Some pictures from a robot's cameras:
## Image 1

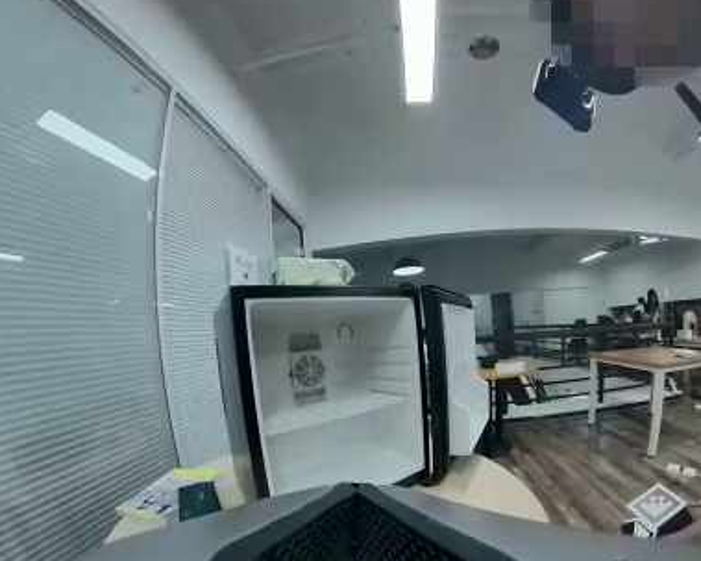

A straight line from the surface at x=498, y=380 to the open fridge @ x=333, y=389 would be 7.1 feet long.
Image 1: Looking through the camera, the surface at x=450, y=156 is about 10.0 feet away.
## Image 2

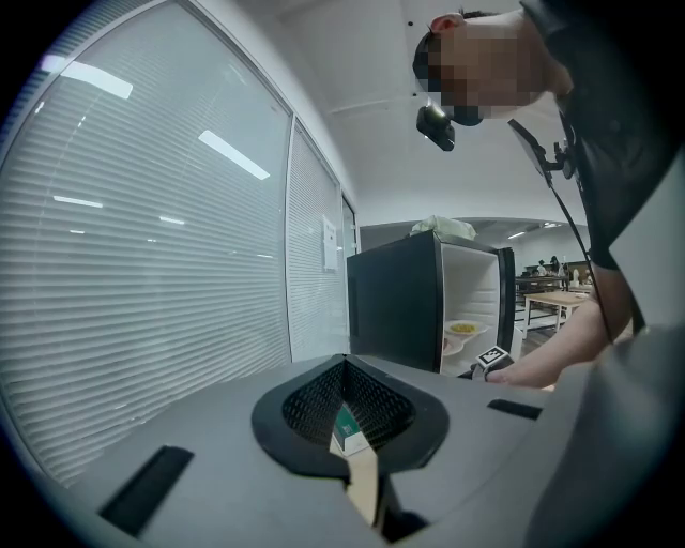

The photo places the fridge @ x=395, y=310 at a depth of 1.1 feet.
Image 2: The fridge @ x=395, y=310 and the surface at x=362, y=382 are 0.9 feet apart.
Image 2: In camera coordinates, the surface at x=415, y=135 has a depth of 6.6 feet.
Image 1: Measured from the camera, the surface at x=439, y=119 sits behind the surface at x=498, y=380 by 2.6 feet.
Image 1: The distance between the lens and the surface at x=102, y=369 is 2.2 feet.
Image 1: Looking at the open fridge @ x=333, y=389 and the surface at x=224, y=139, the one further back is the surface at x=224, y=139.
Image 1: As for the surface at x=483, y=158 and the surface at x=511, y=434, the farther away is the surface at x=483, y=158.
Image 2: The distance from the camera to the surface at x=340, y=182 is 6.2 feet.
